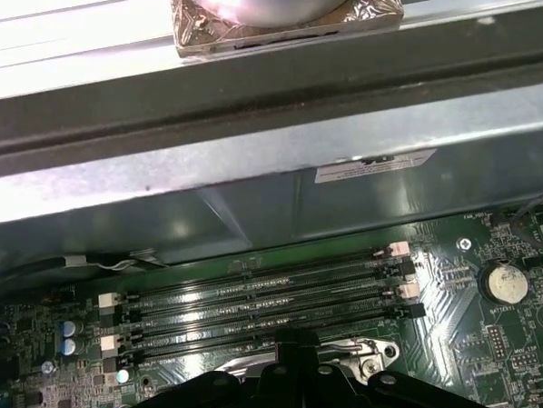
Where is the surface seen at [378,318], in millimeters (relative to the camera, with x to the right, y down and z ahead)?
(56, 60, 187)

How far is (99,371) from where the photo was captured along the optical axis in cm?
18.8

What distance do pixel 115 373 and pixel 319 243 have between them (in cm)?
12.6

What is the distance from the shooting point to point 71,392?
7.36 inches

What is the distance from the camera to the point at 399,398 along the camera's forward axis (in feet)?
0.331

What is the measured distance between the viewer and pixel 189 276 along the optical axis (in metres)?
0.197

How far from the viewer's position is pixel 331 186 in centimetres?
10.6

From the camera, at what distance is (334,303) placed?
0.622 ft

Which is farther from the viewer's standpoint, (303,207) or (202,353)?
(202,353)

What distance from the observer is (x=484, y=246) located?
0.638ft

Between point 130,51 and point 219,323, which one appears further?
point 130,51

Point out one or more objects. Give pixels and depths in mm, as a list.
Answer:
- coin battery (502, 282): 184 mm

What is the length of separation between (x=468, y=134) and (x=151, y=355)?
187 mm

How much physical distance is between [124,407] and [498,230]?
0.222 m

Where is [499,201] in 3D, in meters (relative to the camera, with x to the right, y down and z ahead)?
(0.120, -0.001, 0.186)

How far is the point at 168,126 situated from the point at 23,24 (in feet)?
1.004

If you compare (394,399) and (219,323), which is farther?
(219,323)

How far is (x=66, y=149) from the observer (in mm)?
53
